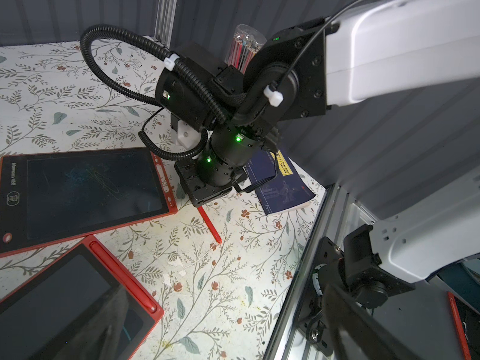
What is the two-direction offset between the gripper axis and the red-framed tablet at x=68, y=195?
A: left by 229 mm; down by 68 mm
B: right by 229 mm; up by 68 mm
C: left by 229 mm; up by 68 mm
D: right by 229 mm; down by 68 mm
A
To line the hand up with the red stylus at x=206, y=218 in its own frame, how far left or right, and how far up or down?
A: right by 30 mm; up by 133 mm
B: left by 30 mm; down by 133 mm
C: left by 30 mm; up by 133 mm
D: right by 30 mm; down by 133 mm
B
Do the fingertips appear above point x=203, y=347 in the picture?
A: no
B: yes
B
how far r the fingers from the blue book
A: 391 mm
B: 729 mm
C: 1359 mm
A
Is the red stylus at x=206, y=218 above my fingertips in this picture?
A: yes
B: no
A
